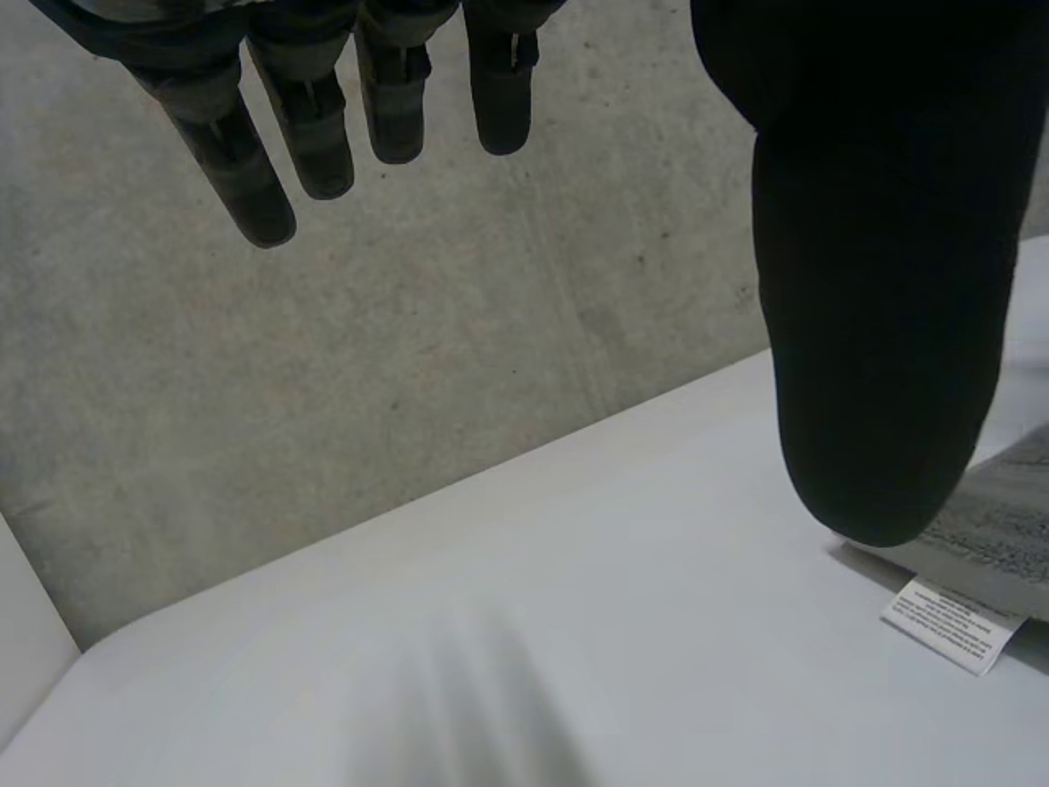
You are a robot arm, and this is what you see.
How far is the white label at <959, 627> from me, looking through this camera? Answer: I'd estimate 24.1 centimetres.
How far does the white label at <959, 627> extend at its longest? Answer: 4.3 centimetres.
